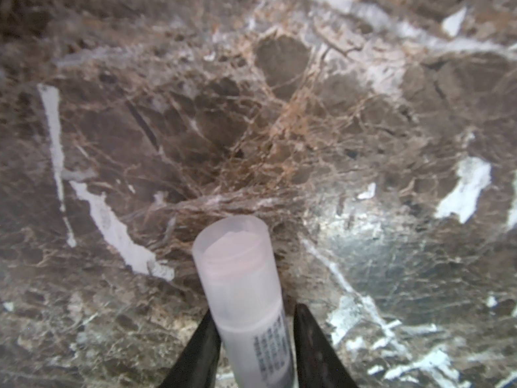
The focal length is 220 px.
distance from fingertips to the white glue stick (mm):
21
